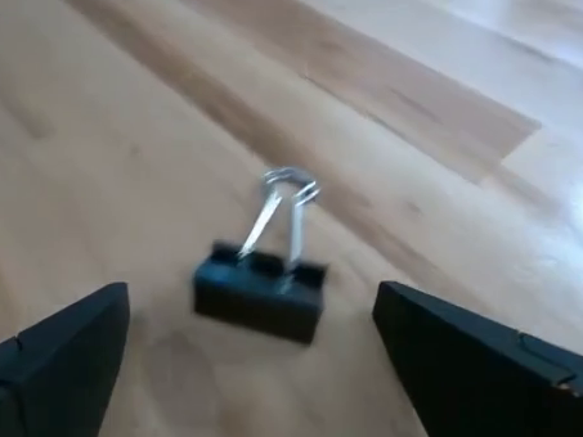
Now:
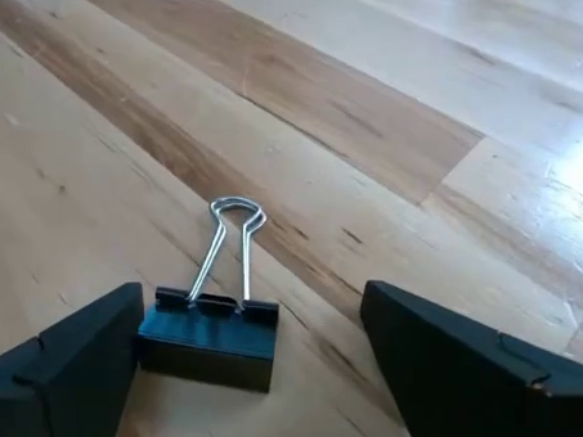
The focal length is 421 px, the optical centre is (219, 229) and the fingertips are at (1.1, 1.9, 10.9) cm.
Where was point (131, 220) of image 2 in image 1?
[201, 182]
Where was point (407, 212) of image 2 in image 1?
[464, 189]
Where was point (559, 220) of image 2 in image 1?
out of view
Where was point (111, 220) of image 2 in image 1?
[181, 181]
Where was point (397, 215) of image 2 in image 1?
[453, 190]
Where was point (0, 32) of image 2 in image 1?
[77, 12]
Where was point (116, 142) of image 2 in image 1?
[185, 112]
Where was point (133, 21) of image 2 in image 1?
[199, 5]
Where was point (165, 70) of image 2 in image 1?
[228, 49]
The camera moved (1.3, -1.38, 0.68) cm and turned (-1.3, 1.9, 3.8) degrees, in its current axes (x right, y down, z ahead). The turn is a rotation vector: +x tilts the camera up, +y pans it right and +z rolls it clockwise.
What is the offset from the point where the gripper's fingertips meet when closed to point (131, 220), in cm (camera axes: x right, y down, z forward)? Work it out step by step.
Match in image 1: (201, 182)
Lens distortion: small
Without the rotation = (201, 182) rotated by (1.3, -1.9, -3.8) degrees = (184, 174)
Disparity in x = 184 − 131 = 53 px
Pixels from centre = 184 − 219 = -35 px
Depth = (focal length × move right − pixels from centre × move ahead) ÷ disparity = (421 × 1.3 − (-35) × 0.68) ÷ 53 = (547.3 − (-23.8)) ÷ 53 = 571.1 ÷ 53 = 10.8 cm
Right of the camera = (x − centre x) × depth ÷ focal length = (131 − 219) × 10.8 ÷ 421 = -2.3 cm
Down from the camera = (y − centre y) × depth ÷ focal length = (220 − 229) × 10.8 ÷ 421 = -0.2 cm
Offset = (right, down, depth) − fingertips = (-2.3, -0.2, 10.8) − (1.1, 1.9, 10.9) = (-3.4, -2.1, -0.1) cm
If I closed now, would that point be between the fingertips? no
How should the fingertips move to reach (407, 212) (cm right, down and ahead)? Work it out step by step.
Match in image 1: (464, 189)
Lens distortion: small
Without the rotation = (464, 189) rotated by (1.3, -1.9, -3.8) degrees = (443, 165)
Disparity in y = 165 − 212 = -47 px
Pixels from centre = 165 − 229 = -64 px
Depth = (focal length × move down − pixels from centre × move ahead) ÷ disparity = (421 × (-1.38) − (-64) × 0.68) ÷ (-47) = (-580.98 − (-43.52)) ÷ (-47) = -537.46 ÷ (-47) = 11.4 cm
Right of the camera = (x − centre x) × depth ÷ focal length = (407 − 219) × 11.4 ÷ 421 = 5.1 cm
Down from the camera = (y − centre y) × depth ÷ focal length = (212 − 229) × 11.4 ÷ 421 = -0.5 cm
Offset = (right, down, depth) − fingertips = (5.1, -0.5, 11.4) − (1.1, 1.9, 10.9) = (4.0, -2.4, 0.5) cm
If I closed now, would that point be between the fingertips? no
